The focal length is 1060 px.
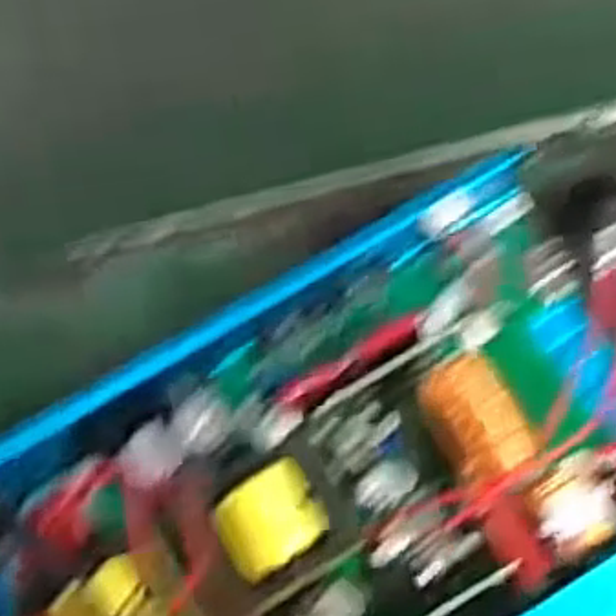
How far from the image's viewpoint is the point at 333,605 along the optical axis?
0.340 metres

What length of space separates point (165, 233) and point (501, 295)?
0.452ft

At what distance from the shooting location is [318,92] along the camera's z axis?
1406 mm

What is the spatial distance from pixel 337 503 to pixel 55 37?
1.216m

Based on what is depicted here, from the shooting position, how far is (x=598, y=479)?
1.131ft

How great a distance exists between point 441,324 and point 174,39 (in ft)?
3.271

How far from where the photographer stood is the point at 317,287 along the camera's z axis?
0.381m

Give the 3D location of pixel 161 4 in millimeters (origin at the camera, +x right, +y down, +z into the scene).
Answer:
(-172, -355, 1271)

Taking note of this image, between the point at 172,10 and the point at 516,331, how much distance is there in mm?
990

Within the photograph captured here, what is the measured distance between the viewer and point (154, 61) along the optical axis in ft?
4.290

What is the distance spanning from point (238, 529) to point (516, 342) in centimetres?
12.7

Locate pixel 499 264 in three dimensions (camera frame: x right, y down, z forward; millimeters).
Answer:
(70, -16, 388)

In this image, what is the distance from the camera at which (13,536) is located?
327 mm

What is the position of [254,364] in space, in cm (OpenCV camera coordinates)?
(-1.9, 2.1, 38.2)

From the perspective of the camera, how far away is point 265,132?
1.365m

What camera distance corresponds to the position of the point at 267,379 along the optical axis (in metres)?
0.382

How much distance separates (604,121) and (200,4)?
3.059 feet

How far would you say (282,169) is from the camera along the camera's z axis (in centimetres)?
141.0
